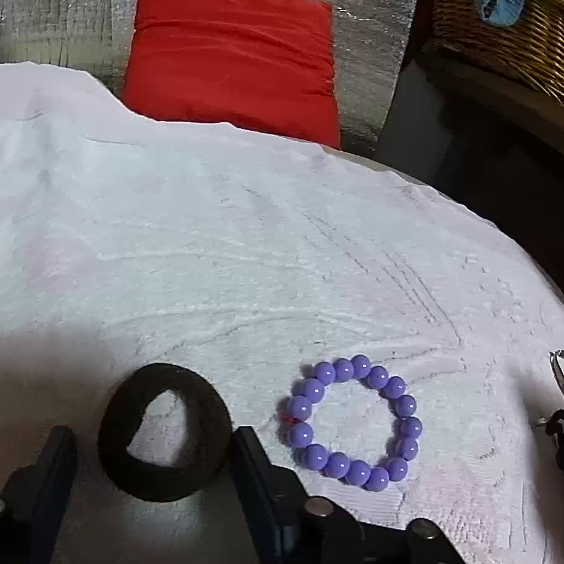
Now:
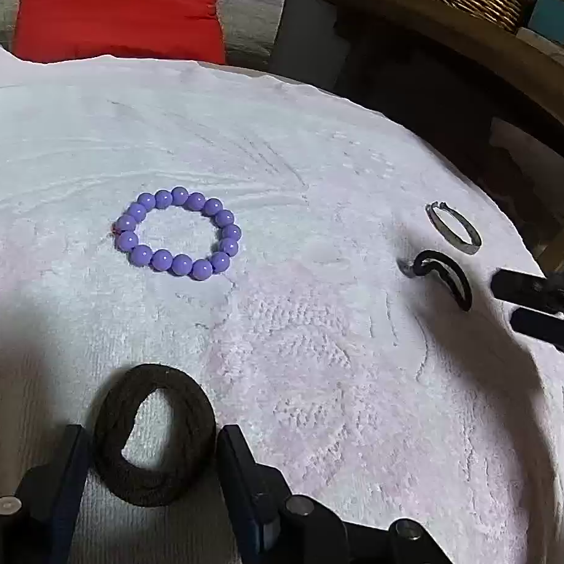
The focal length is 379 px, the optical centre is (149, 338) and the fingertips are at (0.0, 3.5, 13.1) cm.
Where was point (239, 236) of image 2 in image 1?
[420, 433]
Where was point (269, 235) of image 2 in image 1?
[441, 425]
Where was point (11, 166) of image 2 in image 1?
[132, 262]
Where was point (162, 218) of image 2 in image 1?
[337, 397]
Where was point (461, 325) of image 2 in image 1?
out of view
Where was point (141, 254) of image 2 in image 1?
[315, 458]
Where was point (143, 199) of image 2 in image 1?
[321, 372]
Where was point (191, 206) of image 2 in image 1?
[371, 382]
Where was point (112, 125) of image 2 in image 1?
[251, 223]
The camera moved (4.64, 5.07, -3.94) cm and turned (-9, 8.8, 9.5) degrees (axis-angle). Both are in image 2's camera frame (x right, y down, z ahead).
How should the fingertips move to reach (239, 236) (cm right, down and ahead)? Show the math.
Match in image 1: (420, 433)
Lens distortion: too large to triangulate
Depth by eye ≈ 17.7 cm
Right of the camera ≈ 4.5 cm
Down from the camera ≈ -5.0 cm
From the fingertips = (right, down, depth) - fingertips = (4.5, -5.0, 17.7) - (0.0, 3.5, 13.1) = (4.5, -8.5, 4.6) cm
Between the fingers? no
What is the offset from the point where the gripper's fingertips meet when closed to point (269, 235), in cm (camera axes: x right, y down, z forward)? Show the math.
Match in image 1: (441, 425)
Lens distortion: too large to triangulate
Depth by eye ≈ 19.2 cm
Right of the camera ≈ 6.5 cm
Down from the camera ≈ -5.6 cm
From the fingertips = (right, down, depth) - fingertips = (6.5, -5.6, 19.2) - (0.0, 3.5, 13.1) = (6.5, -9.1, 6.1) cm
Between the fingers? no
